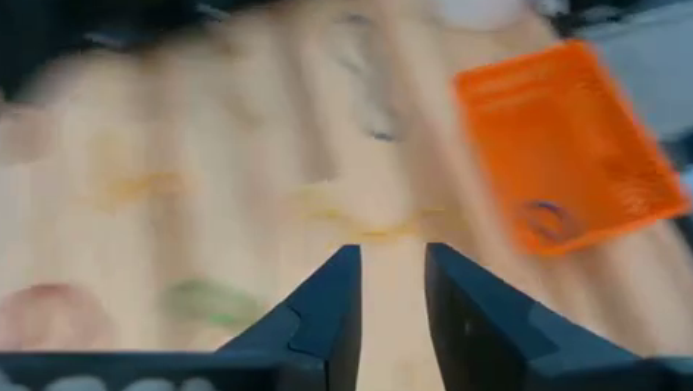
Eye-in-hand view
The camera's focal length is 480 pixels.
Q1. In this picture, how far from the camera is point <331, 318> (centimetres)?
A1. About 7.0 centimetres.

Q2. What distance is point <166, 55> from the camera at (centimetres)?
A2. About 46.8 centimetres.

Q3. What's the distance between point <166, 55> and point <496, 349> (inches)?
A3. About 18.8 inches.

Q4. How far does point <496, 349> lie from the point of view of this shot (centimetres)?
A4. About 6.6 centimetres.

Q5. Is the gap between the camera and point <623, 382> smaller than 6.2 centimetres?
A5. Yes.

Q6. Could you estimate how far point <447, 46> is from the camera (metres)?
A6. About 0.436 metres.

